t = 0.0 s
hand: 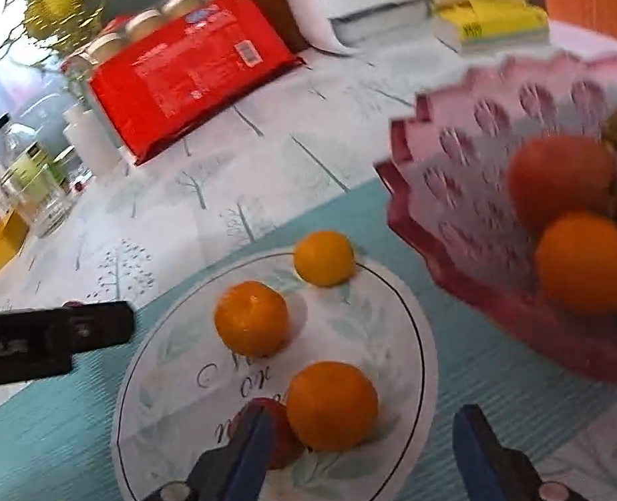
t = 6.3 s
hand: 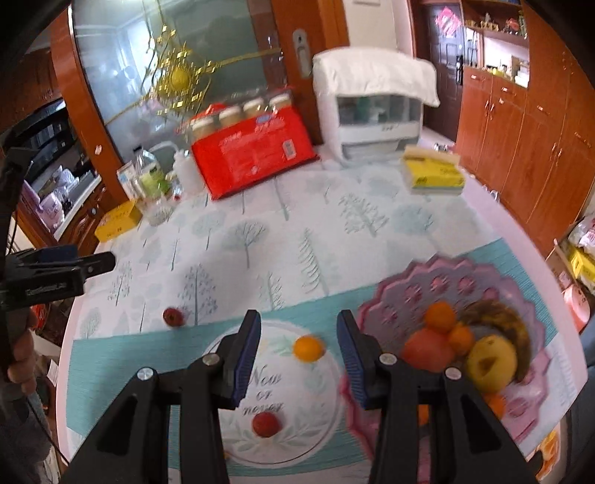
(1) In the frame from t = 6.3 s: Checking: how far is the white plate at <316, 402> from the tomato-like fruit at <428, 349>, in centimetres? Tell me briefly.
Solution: Roughly 13.9 cm.
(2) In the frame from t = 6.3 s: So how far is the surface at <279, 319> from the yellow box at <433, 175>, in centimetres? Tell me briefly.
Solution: Approximately 40.6 cm.
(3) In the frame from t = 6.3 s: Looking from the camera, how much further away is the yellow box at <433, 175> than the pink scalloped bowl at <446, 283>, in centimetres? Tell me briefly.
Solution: Around 14.3 cm, I think.
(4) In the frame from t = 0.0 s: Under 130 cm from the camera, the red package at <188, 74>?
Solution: yes
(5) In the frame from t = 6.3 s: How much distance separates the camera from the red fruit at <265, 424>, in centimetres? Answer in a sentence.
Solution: The camera is 19.5 cm from the red fruit at <265, 424>.
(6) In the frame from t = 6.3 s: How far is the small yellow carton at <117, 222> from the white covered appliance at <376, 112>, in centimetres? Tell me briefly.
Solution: Approximately 75.4 cm.
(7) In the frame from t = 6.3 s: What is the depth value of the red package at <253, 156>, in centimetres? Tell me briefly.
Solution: 48.4 cm or so.
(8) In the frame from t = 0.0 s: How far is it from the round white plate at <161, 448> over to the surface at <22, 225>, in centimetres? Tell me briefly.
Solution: approx 60.9 cm
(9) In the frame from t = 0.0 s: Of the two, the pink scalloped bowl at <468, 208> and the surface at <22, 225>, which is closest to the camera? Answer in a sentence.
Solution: The pink scalloped bowl at <468, 208> is the nearer one.
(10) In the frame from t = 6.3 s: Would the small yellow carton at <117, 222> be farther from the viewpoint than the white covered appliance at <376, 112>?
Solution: yes
